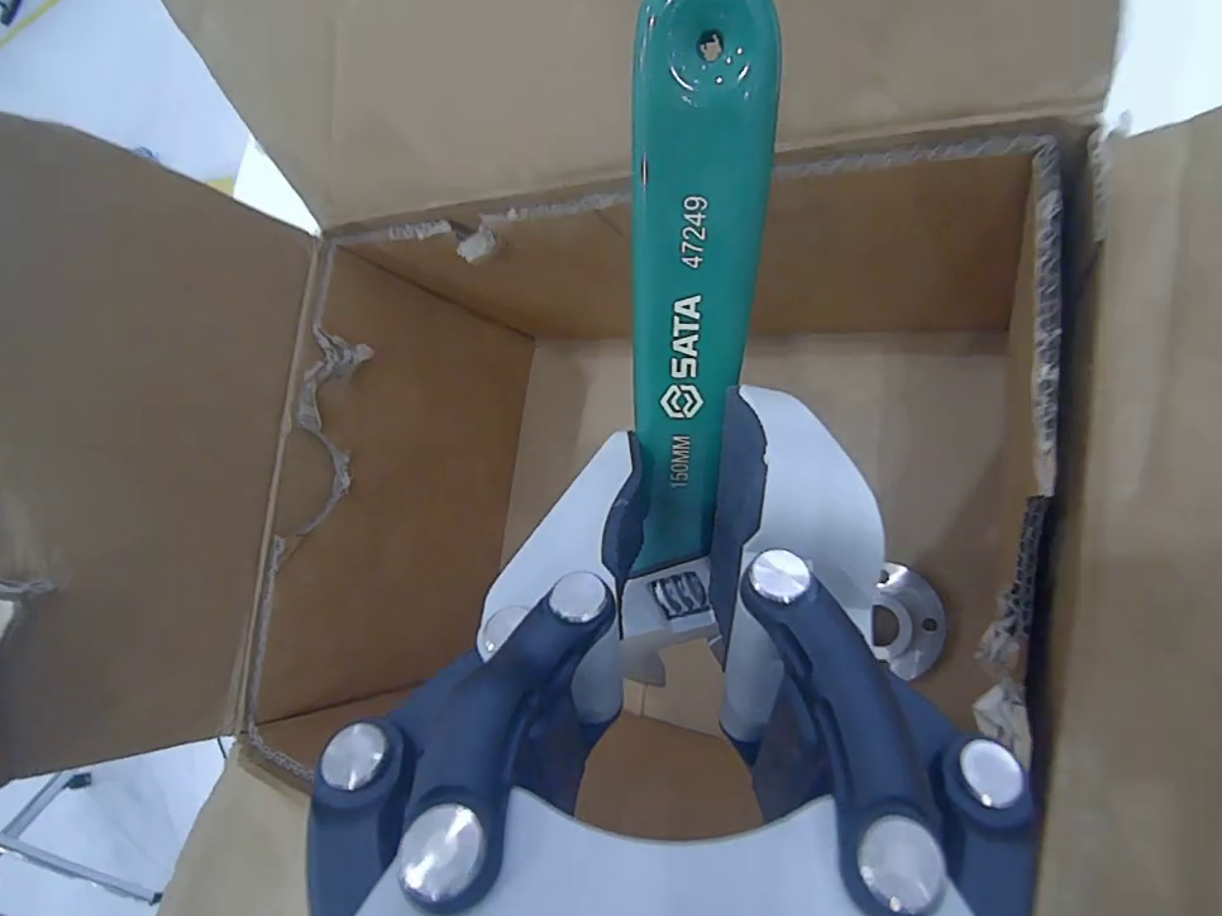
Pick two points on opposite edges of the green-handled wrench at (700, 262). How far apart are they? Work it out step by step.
Physical size ~ 2.3 cm
Edges: (633, 262), (758, 262)
Size in pixels = 758 - 633 = 125 px
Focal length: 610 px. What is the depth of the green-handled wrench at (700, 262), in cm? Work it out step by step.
Distance from the camera = focal length * physical size / size in pixels = 610 * 2.3 / 125 = 11.2 cm
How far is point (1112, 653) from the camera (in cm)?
12.2
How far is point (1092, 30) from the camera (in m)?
0.126
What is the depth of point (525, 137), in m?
0.207
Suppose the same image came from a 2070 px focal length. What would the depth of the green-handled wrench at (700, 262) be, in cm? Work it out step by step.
Distance from the camera = focal length * physical size / size in pixels = 2070 * 2.3 / 125 = 38.1 cm
